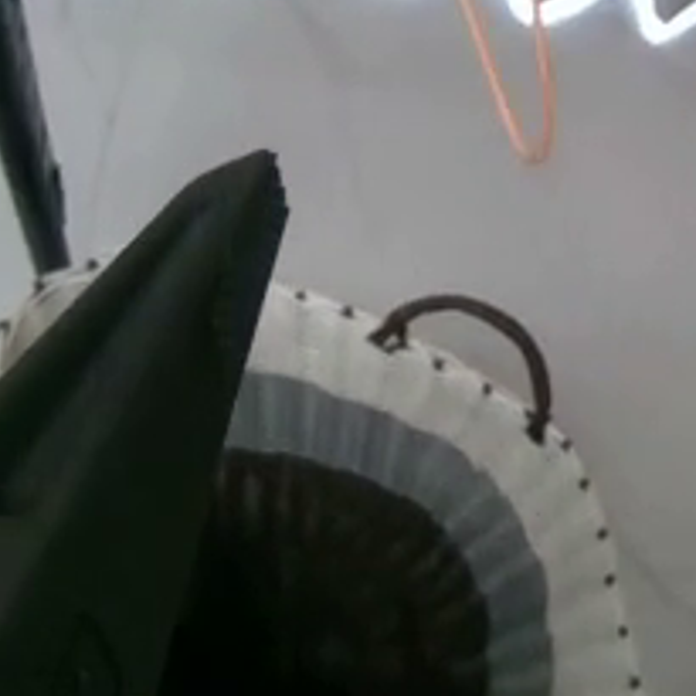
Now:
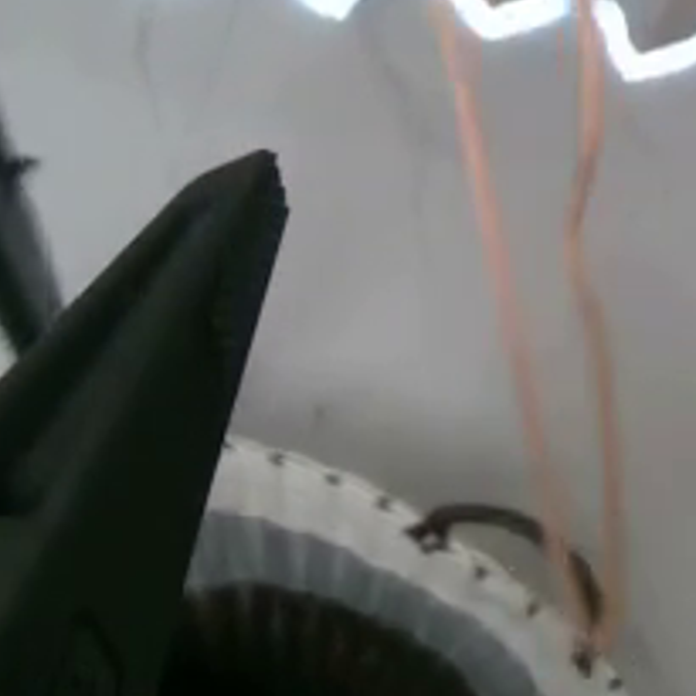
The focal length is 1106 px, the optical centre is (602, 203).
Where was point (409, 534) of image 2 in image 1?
[371, 340]
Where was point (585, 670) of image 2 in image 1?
[538, 440]
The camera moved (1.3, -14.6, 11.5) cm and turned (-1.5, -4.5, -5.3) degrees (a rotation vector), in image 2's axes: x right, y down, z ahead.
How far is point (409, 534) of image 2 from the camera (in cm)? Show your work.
Match in image 1: (371, 340)
Lens distortion: small
Without the rotation = (371, 340) rotated by (1.5, 4.5, 5.3) degrees = (451, 292)
Shift in y = 292 - 534 = -242 px
Pixels from centre = 292 - 203 = 89 px
Depth = (focal length * move down - pixels from centre * move ahead) / shift = (1106 * (-14.6) - 89 * 11.5) / (-242) = (-16147.6 - 1023.5) / (-242) = -17171.1 / (-242) = 71.0 cm
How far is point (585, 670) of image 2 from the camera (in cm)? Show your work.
Match in image 1: (538, 440)
Lens distortion: small
Without the rotation = (538, 440) rotated by (1.5, 4.5, 5.3) degrees = (605, 407)
Shift in y = 407 - 670 = -263 px
Pixels from centre = 407 - 203 = 204 px
Depth = (focal length * move down - pixels from centre * move ahead) / shift = (1106 * (-14.6) - 204 * 11.5) / (-263) = (-16147.6 - 2346) / (-263) = -18493.6 / (-263) = 70.3 cm
